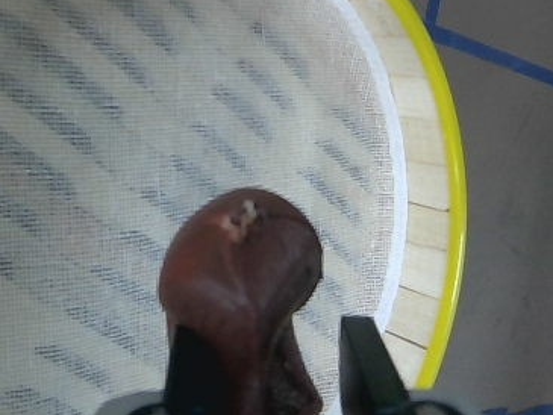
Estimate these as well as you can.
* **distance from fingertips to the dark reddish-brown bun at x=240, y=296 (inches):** 1.2
